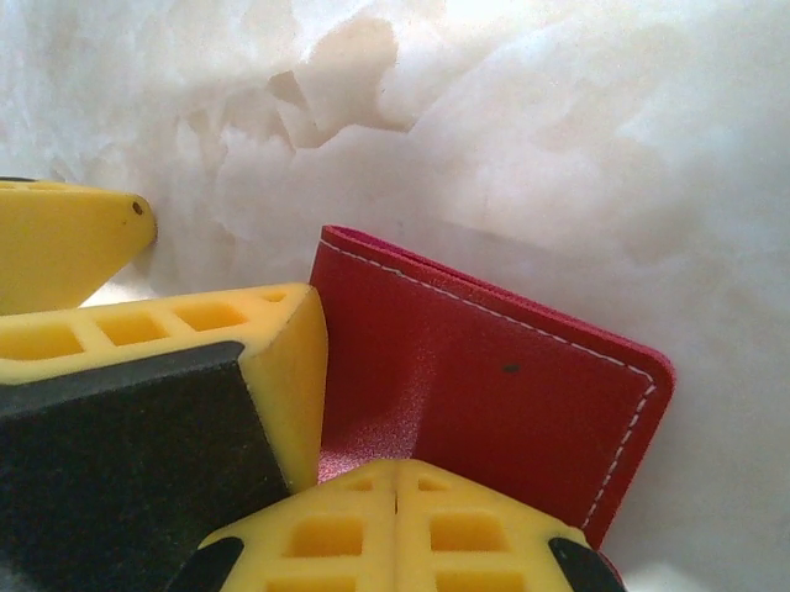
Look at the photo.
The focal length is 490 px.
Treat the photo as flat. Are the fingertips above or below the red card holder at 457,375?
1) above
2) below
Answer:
2) below
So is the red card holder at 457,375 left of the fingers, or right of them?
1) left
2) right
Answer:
2) right
